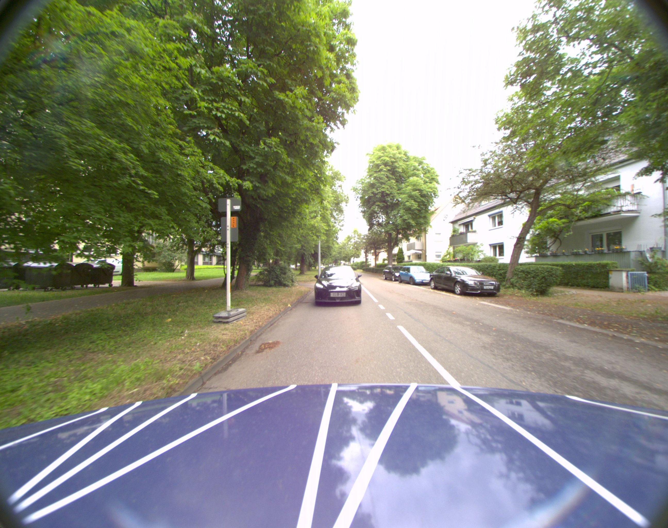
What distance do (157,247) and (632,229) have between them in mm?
21050

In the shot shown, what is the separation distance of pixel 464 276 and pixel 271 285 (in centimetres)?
1120

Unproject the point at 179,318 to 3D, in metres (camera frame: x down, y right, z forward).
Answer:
(1.47, -4.43, 6.66)

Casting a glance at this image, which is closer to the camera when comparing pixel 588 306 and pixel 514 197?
pixel 588 306

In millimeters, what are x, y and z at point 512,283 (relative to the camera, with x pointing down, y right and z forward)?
(824, 8714, 11514)

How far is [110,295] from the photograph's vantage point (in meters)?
10.7

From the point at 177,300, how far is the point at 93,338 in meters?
4.59

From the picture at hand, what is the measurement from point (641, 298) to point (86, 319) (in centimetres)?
1965

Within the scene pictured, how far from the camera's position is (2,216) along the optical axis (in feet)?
9.03

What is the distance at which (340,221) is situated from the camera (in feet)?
136

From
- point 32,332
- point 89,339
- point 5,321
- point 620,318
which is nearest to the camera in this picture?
point 89,339

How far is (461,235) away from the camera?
84.3 ft

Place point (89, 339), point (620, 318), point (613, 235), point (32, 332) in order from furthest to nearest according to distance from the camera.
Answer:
point (613, 235)
point (620, 318)
point (32, 332)
point (89, 339)

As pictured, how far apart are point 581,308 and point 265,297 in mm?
11979

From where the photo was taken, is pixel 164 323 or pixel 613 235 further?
pixel 613 235

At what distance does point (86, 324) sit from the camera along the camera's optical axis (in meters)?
5.79

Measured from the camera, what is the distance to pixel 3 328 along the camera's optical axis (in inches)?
211

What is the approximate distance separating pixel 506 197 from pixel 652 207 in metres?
7.25

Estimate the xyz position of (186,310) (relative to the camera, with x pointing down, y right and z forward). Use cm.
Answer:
(139, -478, 755)

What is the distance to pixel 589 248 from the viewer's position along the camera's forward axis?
14820 millimetres

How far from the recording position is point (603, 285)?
11557 millimetres

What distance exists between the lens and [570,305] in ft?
29.4
